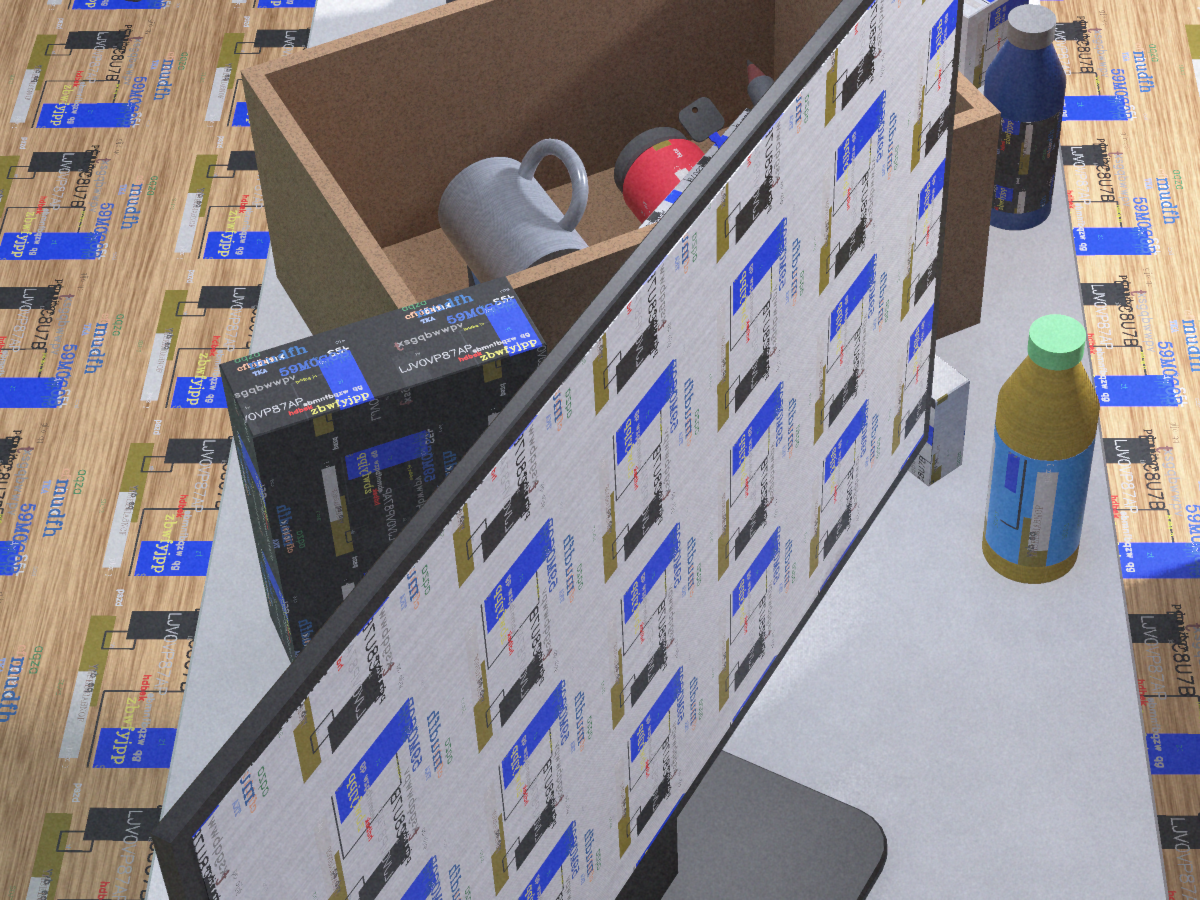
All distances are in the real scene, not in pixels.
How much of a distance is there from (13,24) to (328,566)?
5.994 feet

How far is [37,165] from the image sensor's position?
2810 millimetres

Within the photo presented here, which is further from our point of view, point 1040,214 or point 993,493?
point 1040,214

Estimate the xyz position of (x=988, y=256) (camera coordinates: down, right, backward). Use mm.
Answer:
(-127, 254, -1642)

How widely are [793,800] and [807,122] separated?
0.42 meters

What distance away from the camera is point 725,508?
1.14m

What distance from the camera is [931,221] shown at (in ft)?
4.17

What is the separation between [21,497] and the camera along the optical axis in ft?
8.05

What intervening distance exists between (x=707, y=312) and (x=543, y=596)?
0.465ft

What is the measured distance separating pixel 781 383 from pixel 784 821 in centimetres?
28.8

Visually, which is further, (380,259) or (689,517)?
(380,259)

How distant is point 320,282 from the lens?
1.54m

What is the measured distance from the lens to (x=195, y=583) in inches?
93.27

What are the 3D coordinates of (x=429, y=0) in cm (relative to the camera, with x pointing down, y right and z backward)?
(-33.4, -12.7, -186.1)

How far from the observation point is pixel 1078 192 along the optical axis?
8.897 ft

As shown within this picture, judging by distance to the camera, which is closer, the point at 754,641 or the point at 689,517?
the point at 689,517

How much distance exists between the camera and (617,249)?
140.5 cm
